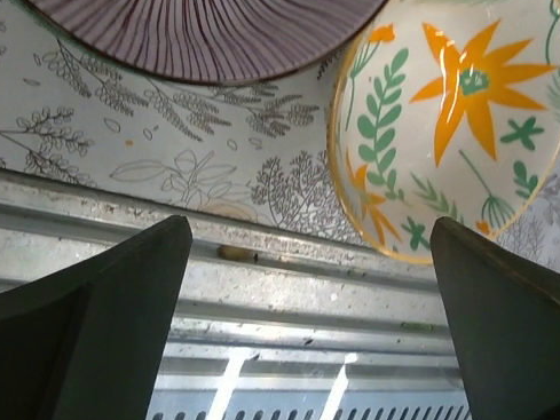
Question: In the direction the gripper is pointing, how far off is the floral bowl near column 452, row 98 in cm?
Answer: approximately 8.9 centimetres

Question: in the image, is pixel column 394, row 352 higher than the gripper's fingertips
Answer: no

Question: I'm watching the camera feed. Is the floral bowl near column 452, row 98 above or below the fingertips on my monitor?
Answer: above

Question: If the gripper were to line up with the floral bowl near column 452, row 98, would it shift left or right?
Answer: right

